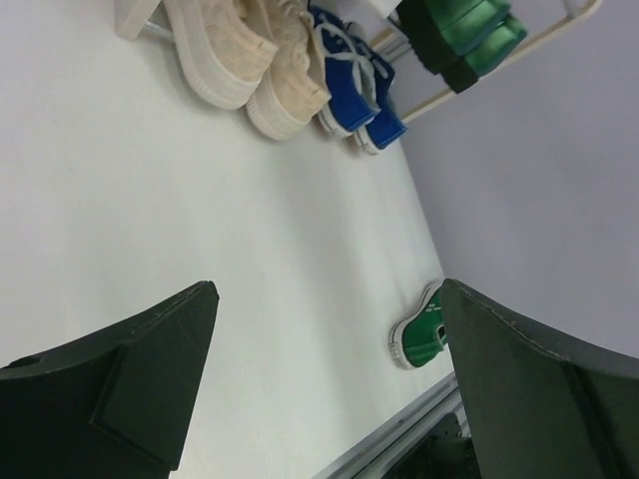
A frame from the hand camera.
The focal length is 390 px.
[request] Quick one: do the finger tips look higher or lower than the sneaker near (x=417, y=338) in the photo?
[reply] higher
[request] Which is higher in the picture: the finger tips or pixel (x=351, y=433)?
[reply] the finger tips
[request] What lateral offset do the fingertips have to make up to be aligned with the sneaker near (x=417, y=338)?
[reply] right: 13.1cm
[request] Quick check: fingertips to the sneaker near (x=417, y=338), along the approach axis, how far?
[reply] 17.1cm
